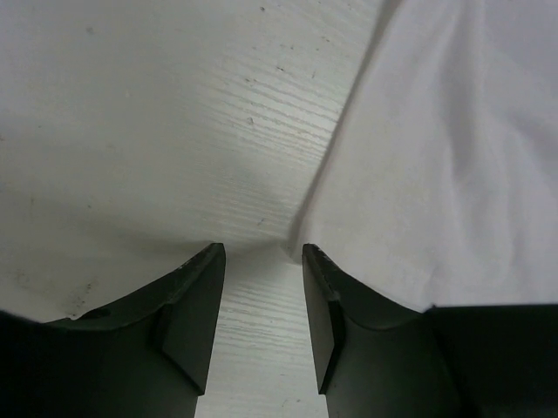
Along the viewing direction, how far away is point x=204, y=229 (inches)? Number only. 5.9
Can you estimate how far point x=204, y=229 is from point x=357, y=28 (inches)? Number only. 4.6
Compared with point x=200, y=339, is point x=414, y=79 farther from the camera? yes
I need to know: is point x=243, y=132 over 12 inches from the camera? no
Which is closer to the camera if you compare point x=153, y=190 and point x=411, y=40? point x=153, y=190
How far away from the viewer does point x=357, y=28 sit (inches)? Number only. 6.1
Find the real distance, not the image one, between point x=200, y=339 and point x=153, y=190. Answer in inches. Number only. 2.5
